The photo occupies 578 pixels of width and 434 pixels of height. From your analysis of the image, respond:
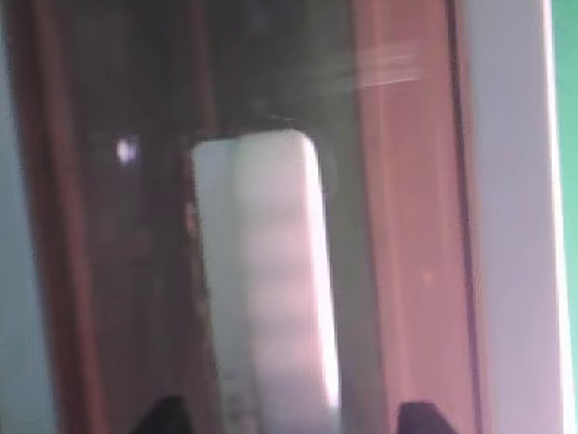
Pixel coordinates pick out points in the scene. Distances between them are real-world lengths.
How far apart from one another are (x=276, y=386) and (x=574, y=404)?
330 mm

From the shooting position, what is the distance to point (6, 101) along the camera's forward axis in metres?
0.131

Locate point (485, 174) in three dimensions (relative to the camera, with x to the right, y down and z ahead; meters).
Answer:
(0.036, -0.008, 0.131)

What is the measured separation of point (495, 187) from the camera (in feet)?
0.429

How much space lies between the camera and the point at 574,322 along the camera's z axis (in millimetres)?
378

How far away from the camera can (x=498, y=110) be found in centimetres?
13.0

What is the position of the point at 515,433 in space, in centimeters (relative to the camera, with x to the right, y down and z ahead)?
(4.3, 4.1, 13.4)

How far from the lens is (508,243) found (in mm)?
131

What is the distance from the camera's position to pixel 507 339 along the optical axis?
5.22 inches

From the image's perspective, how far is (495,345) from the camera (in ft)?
0.436

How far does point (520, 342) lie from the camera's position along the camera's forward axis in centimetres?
13.2

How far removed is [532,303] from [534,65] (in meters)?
0.043

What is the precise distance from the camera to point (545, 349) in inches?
5.18

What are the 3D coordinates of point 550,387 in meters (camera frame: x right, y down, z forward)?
(0.049, 0.032, 0.132)

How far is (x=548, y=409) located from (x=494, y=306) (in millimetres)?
22
